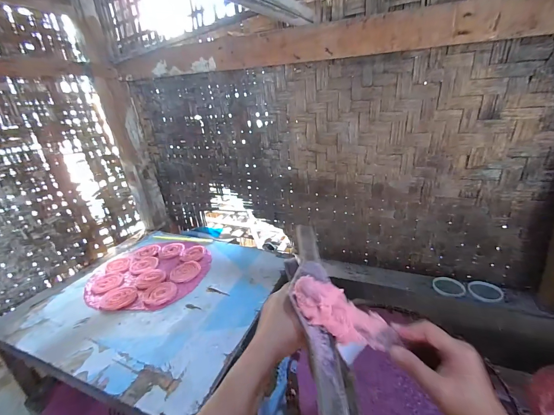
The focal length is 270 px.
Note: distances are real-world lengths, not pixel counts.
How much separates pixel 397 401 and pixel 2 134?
4.231ft

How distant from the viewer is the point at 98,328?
0.66 m

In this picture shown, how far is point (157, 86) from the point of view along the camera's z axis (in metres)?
1.02

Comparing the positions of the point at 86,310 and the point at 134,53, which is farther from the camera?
the point at 134,53

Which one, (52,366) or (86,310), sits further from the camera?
(86,310)

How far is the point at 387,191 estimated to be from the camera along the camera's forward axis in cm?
85.6

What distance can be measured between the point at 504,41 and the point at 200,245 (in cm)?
100.6

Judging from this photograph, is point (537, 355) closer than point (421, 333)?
No

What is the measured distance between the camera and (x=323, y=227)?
103.5 cm

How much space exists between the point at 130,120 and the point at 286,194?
2.311 ft

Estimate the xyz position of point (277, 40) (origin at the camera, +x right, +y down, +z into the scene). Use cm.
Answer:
(0.2, -48.7, 77.2)

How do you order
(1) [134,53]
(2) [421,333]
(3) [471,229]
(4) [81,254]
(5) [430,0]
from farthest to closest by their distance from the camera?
(4) [81,254], (1) [134,53], (3) [471,229], (5) [430,0], (2) [421,333]

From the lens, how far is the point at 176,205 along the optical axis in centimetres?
130.5

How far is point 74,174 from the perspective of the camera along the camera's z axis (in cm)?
105.8

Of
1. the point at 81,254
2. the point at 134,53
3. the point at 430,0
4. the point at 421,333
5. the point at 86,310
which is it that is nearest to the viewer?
the point at 421,333

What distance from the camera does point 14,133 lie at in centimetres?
89.0

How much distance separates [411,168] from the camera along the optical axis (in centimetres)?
79.8

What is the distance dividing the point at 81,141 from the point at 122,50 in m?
0.39

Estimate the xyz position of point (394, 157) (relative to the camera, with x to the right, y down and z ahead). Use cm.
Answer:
(35.4, -15.1, 80.4)

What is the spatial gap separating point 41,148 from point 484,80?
138.1 centimetres

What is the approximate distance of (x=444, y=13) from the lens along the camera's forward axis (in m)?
0.59

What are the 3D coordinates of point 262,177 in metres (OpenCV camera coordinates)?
(-0.055, -0.119, 1.045)

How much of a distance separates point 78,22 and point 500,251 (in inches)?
62.05
